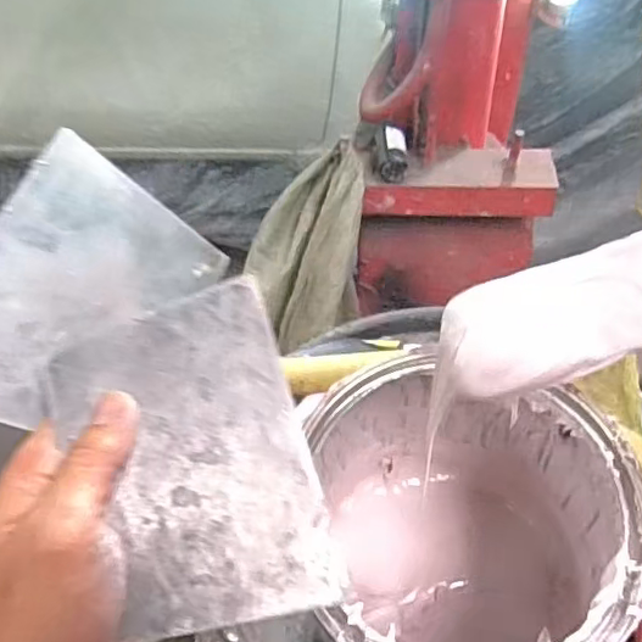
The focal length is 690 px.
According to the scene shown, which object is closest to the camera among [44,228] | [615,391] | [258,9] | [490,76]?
[44,228]

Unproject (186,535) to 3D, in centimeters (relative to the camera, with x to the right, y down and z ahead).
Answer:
(-5.2, 8.2, 26.4)

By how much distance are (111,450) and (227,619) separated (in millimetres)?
78

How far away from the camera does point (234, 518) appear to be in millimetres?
271

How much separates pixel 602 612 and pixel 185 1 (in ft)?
4.78

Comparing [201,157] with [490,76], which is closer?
[490,76]

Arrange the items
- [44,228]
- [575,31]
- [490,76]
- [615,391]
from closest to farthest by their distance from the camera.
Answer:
[44,228] < [615,391] < [490,76] < [575,31]

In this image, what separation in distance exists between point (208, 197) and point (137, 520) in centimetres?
157.5

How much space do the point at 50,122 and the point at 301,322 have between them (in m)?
1.15

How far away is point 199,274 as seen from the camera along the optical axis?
13.24 inches

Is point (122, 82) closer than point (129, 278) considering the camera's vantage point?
No

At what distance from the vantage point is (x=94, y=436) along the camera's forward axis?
0.25m

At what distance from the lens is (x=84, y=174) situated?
1.059 feet

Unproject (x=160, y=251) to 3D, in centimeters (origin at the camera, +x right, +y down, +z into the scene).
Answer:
(-7.8, -3.3, 33.1)

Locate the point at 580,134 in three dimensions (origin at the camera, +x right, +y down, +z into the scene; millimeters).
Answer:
(530, -381, 1410)

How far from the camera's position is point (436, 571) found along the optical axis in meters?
0.44

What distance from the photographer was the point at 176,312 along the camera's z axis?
296 millimetres

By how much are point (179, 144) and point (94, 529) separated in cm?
156.8

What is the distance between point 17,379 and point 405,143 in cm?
57.8

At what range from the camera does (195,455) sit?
0.28 meters

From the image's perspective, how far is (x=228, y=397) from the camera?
0.948 feet

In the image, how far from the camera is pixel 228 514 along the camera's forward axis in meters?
0.27

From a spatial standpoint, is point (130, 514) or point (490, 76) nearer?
point (130, 514)
